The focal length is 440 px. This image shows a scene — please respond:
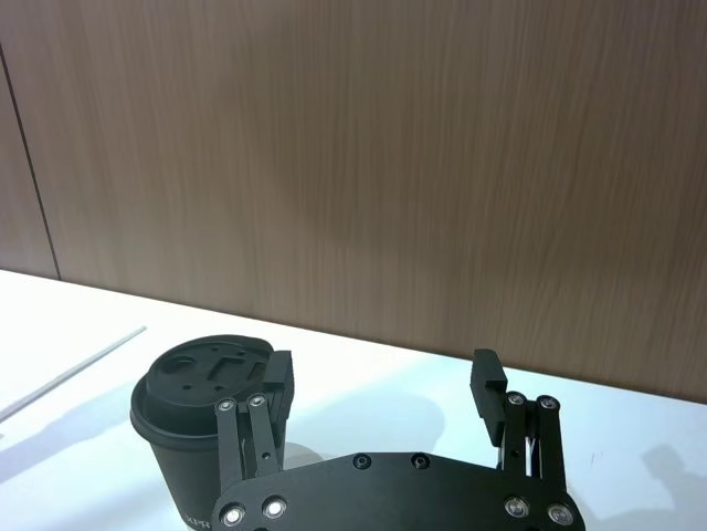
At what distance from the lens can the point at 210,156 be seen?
464 millimetres

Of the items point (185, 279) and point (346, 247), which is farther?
point (185, 279)

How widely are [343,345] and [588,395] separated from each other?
0.24m

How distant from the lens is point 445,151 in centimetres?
38.2

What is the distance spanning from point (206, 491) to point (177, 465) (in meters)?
0.02

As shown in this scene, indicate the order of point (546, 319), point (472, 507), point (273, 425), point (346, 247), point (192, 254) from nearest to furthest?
point (472, 507), point (273, 425), point (546, 319), point (346, 247), point (192, 254)

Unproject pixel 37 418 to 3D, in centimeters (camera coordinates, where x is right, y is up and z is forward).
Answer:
(-26.8, -12.9, 36.2)

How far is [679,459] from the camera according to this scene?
331mm

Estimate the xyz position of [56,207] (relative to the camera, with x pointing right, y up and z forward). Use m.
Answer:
(-0.395, 0.077, 0.570)

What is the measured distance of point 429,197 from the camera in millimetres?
402

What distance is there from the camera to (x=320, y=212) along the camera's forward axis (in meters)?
0.45

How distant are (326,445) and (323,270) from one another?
18.7 cm

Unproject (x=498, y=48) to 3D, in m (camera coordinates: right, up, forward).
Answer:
(0.113, 0.172, 0.340)

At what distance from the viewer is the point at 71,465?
1.040 feet

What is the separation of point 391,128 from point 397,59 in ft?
0.19

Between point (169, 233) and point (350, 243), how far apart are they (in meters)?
0.23

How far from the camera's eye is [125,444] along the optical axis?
337 millimetres

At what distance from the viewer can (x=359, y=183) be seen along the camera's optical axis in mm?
419

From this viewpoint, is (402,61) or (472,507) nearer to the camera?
(472,507)

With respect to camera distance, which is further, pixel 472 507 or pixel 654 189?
pixel 654 189

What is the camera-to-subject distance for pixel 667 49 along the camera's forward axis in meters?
0.31

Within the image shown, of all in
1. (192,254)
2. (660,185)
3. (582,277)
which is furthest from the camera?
(192,254)

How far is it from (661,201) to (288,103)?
1.088 feet
